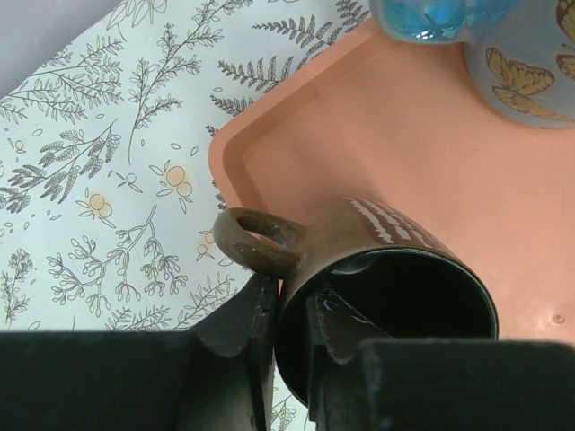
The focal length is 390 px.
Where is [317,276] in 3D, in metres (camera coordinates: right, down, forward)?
(0.008, 0.017, 0.107)

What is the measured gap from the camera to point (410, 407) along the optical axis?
30 mm

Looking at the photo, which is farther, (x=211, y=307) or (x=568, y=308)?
(x=211, y=307)

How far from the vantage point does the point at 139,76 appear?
0.238 metres

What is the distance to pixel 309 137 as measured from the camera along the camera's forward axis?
204 millimetres

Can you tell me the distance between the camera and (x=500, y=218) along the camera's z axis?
190 mm

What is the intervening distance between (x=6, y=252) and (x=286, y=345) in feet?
0.821

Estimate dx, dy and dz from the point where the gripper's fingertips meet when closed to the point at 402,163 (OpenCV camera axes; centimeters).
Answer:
(5.8, -4.7, 4.8)

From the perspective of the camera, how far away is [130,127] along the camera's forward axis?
24.2cm

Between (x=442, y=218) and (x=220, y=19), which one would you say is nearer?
(x=442, y=218)

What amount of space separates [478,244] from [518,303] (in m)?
0.037

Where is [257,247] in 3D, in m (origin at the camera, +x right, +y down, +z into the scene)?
(-0.010, 0.010, 0.126)

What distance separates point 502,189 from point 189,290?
187 millimetres

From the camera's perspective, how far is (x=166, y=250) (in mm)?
244

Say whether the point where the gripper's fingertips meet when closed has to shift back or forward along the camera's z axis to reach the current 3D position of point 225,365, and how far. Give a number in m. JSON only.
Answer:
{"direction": "back", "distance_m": 0.103}

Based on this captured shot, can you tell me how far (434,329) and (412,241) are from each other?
4.5 centimetres

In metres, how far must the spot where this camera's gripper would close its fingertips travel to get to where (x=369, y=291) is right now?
0.035

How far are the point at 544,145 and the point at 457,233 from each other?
2.28 inches

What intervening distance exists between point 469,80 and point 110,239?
0.752ft

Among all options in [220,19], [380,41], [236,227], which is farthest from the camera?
[220,19]

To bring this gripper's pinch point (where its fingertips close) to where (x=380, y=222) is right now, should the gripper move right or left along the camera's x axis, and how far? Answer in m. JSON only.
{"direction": "right", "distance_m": 0.031}

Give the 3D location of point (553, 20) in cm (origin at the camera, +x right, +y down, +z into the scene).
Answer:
(7.2, -5.3, 10.2)

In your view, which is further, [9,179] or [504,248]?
[9,179]

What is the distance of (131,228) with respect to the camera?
24.8 centimetres

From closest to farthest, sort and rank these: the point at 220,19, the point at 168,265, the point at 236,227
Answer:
the point at 236,227
the point at 220,19
the point at 168,265

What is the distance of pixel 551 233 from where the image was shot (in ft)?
0.611

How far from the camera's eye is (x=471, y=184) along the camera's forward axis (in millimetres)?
191
